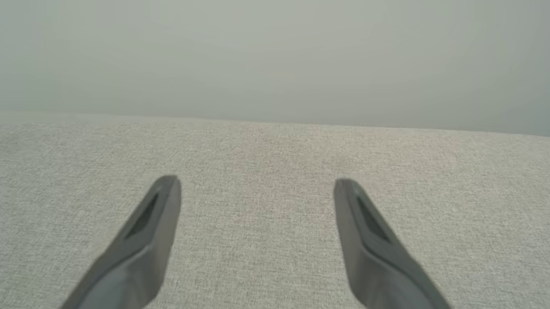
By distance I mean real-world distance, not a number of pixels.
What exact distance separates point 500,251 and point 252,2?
470 millimetres

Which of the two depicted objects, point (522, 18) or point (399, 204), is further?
point (522, 18)

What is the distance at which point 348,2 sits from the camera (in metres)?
0.578

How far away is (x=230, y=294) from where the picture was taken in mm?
250

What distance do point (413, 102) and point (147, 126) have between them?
1.438 feet

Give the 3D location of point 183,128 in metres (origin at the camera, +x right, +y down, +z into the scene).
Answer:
(-0.108, -0.030, 0.446)

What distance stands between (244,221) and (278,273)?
55mm

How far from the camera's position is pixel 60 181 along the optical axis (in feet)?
1.111

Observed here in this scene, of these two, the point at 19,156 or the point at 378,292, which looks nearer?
the point at 378,292

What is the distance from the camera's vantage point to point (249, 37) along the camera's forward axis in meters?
0.621

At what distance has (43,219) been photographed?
29.6 centimetres

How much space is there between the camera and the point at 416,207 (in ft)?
1.091

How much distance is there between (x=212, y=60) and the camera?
65.0cm

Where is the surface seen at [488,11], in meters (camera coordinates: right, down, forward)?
(0.304, -0.205, 0.569)

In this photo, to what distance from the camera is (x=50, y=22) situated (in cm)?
63.9

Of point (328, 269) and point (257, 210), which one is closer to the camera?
point (328, 269)

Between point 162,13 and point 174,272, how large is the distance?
0.483 meters

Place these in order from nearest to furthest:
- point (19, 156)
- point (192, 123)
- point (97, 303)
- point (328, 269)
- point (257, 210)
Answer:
1. point (97, 303)
2. point (328, 269)
3. point (257, 210)
4. point (19, 156)
5. point (192, 123)

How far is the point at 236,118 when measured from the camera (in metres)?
0.708

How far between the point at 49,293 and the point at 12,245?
0.062 meters

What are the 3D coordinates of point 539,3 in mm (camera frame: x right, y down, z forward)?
(368, -211, 556)

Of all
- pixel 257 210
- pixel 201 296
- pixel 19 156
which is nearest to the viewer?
pixel 201 296

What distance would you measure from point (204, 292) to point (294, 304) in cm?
5.9
